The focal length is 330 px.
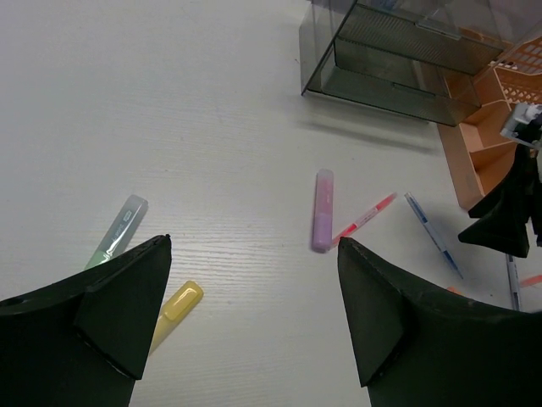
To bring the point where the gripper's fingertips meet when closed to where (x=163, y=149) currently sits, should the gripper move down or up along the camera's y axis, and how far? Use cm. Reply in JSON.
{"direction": "up", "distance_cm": 8.9}

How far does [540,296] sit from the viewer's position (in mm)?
510

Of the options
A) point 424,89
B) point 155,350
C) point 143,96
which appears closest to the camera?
point 155,350

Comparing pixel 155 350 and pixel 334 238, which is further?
pixel 334 238

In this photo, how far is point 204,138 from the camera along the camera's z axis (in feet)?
1.466

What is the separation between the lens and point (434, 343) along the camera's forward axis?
0.207ft

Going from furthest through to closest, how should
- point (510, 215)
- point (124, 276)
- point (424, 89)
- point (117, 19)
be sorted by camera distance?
point (424, 89) → point (117, 19) → point (510, 215) → point (124, 276)

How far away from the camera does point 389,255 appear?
0.459 meters

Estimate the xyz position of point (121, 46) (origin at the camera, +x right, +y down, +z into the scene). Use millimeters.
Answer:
(-203, -228, 468)

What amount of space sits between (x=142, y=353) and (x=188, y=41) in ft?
1.646

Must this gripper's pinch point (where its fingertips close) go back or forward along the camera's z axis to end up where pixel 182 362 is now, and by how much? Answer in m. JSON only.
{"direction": "forward", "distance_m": 0.185}

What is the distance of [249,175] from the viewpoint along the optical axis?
44.4 cm

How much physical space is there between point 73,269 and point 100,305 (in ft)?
0.972

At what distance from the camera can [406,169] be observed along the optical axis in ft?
1.754

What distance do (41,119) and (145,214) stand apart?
0.171 metres

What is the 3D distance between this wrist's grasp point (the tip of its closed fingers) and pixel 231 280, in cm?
24.4

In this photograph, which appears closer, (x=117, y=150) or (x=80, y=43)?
(x=117, y=150)

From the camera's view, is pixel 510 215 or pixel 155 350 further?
pixel 510 215

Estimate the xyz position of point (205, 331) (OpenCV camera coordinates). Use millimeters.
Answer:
(-63, 133, 352)

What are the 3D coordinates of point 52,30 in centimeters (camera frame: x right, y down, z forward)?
(-28.7, -23.9, 44.6)

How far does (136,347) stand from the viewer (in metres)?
0.112

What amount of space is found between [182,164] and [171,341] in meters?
0.208

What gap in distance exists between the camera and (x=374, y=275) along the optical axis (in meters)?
0.097

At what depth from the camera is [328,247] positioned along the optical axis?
16.60 inches

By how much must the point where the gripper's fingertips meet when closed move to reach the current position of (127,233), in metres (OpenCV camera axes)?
(-0.144, 0.012, 0.212)

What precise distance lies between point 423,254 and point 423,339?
17.90 inches

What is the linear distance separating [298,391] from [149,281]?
29.9 centimetres
